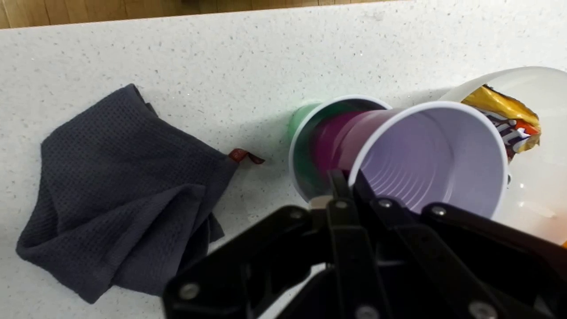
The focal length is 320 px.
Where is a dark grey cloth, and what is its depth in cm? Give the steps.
Position in the image: (122, 224)
Edges: (61, 282), (177, 129)
Apparent span = √((177 − 61)² + (282 − 129)²) = 192 px
Real span ≈ 17.8 cm
Depth = focal length × real span / apparent span = 320 × 17.8 / 192 = 29.7 cm
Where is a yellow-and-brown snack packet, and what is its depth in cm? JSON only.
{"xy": [514, 120], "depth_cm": 30.1}
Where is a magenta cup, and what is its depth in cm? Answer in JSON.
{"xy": [426, 152], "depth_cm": 21.4}
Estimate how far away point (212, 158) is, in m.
0.331
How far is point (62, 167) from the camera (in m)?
0.289
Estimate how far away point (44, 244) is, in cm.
29.2
